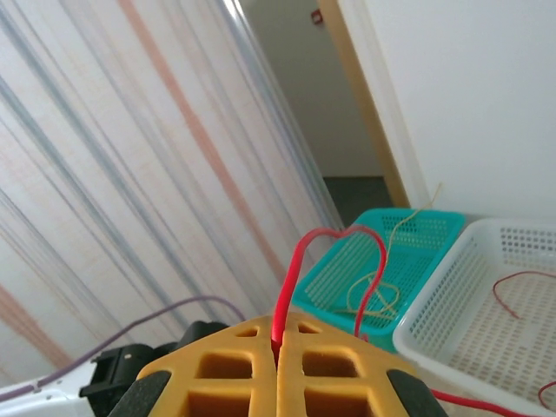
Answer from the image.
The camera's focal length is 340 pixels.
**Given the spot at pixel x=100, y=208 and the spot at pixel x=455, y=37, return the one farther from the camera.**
the spot at pixel x=100, y=208

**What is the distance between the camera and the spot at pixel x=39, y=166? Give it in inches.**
25.9 inches

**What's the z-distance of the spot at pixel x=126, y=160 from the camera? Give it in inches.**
29.6 inches

